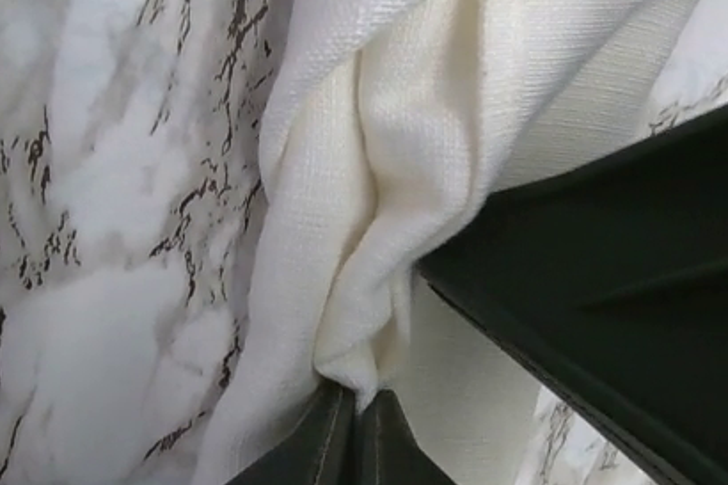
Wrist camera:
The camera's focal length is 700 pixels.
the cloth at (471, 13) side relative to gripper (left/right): Right
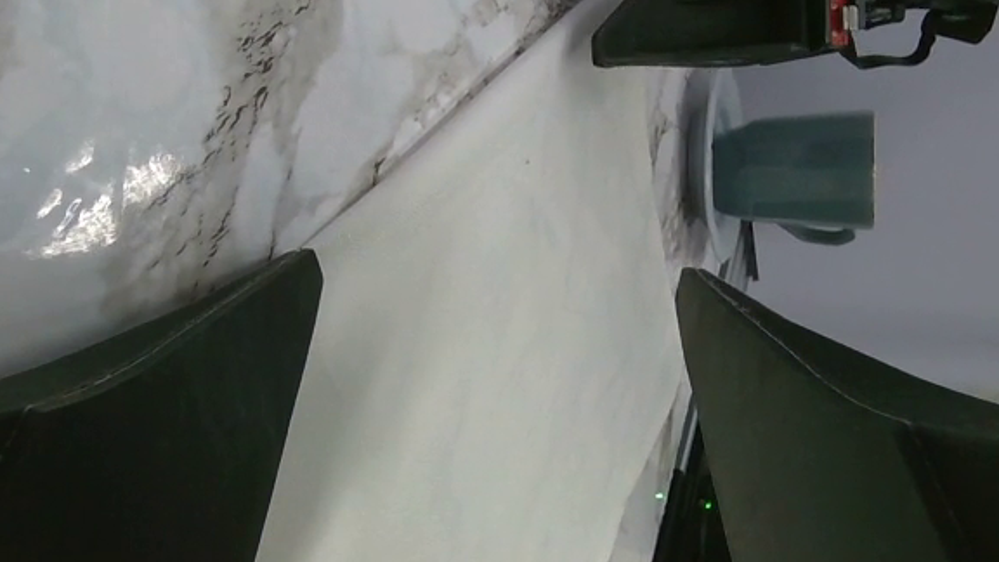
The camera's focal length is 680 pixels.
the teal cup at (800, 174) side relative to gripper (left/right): Right
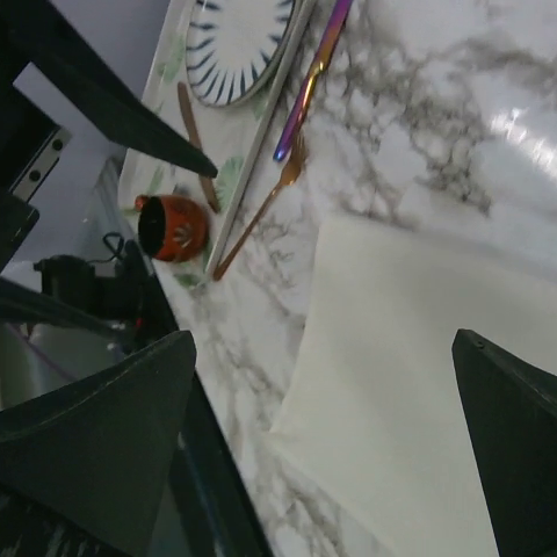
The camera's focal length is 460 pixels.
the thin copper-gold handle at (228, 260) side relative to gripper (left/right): Left
